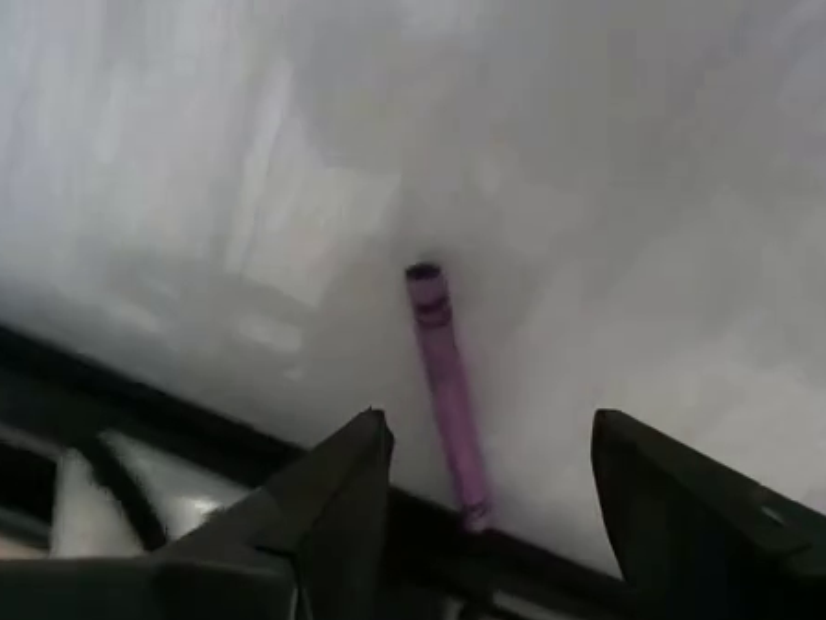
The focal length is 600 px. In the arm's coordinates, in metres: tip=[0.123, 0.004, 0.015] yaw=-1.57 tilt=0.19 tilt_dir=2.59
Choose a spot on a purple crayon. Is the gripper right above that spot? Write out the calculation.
Purple crayon: at (446, 390)
Where the gripper would land: (493, 371)
Error right in the picture ~ -0.010 m
Error up in the picture ~ -0.005 m
Picture right, in the arm's axes = (cos(yaw), sin(yaw)) = (cos(-1.57), sin(-1.57)) = (0.001, -1.000)
Picture up, in the arm's axes = (-sin(yaw), cos(yaw)) = (1.000, 0.001)
Move = error right * picture right + error up * picture up = -0.010 * (0.001, -1.000) + (-0.005) * (1.000, 0.001) = (-0.005, 0.010) m
Goal = tip + move = (0.123, 0.004) + (-0.005, 0.010) = (0.118, 0.014) m
Length of the move = sqrt((-0.005)**2 + 0.010**2) = 0.011 m
Lined up (within 0.02 m)? 0.011 < 0.02, so yes
